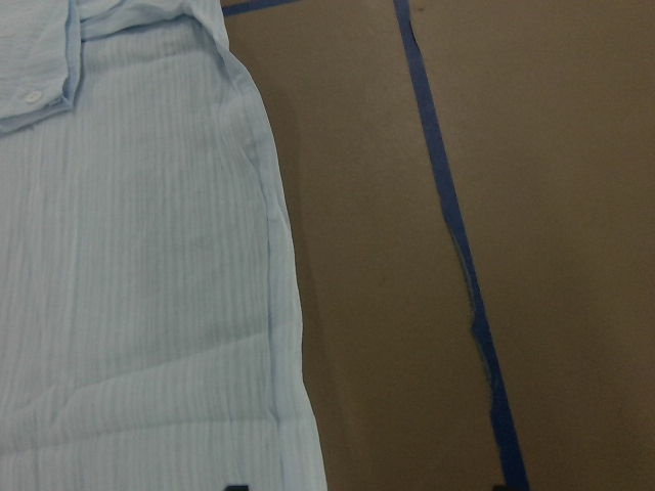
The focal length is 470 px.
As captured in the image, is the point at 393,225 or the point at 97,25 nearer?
the point at 393,225

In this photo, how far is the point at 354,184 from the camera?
278 millimetres

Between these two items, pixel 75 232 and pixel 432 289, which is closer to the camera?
pixel 432 289

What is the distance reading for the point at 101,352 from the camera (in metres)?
0.259

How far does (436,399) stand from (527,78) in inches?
7.81

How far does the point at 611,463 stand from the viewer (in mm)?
209

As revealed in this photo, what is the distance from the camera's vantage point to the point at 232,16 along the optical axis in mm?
341

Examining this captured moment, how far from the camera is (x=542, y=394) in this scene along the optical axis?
223 mm

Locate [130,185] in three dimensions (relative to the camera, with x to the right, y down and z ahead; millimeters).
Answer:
(-124, -37, 297)

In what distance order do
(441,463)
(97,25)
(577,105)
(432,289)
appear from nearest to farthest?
(441,463)
(432,289)
(577,105)
(97,25)

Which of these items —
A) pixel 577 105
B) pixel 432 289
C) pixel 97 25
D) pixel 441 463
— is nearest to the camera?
pixel 441 463

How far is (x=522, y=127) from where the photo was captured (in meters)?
0.276

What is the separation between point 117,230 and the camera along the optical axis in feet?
0.941

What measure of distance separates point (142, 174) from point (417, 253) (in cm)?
17.8

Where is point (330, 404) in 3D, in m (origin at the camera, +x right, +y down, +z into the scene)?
(0.001, 0.080, 0.235)

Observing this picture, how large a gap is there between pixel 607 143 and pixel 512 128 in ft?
0.170

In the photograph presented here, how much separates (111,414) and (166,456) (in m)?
0.038

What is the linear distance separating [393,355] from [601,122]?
17.9cm

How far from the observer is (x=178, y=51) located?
0.332m

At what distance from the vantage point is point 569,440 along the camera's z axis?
215 mm

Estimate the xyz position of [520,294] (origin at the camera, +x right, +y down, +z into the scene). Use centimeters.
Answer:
(9.8, 2.6, 24.2)

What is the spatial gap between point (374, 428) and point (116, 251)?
179 millimetres

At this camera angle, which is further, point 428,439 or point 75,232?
point 75,232
